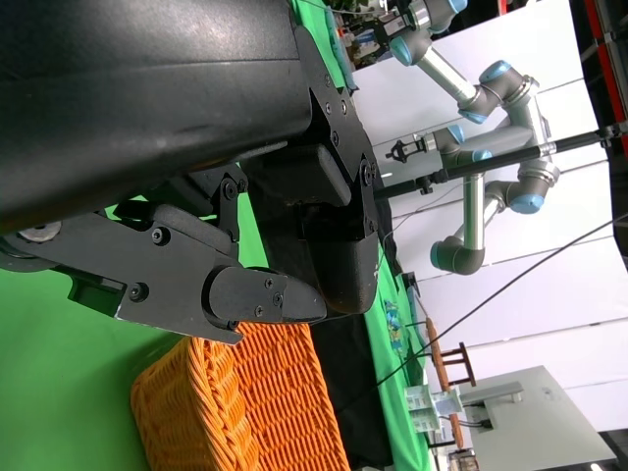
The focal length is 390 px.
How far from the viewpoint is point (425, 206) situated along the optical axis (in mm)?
1801

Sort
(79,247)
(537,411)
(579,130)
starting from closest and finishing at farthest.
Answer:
(79,247)
(537,411)
(579,130)

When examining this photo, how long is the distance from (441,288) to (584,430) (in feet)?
2.858

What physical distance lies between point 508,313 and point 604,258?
47.3cm

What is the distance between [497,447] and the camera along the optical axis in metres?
1.139

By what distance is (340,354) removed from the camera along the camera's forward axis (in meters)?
0.835

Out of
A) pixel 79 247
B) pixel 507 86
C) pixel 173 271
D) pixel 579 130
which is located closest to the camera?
pixel 79 247

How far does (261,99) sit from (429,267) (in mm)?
1885

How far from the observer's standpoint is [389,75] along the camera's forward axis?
5.533 ft

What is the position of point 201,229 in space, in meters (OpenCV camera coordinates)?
(-0.032, -0.002, 0.102)

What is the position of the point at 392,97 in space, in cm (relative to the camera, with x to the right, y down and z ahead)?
(31.5, -61.9, 170.4)

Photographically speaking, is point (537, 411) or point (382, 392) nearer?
point (382, 392)

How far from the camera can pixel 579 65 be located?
158.1cm

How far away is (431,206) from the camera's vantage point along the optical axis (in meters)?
1.794

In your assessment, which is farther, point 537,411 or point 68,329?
point 537,411

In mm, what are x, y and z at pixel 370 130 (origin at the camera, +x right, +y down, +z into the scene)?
(225, -488, 1755)

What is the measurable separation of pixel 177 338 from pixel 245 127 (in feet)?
0.991

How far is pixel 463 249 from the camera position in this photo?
4.501 ft

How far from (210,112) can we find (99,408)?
0.833 feet

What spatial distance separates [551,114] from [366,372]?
1.465 meters

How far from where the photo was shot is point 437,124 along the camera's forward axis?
169.5 centimetres

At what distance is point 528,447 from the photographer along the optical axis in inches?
43.10

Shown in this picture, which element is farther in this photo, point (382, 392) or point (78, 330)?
point (382, 392)
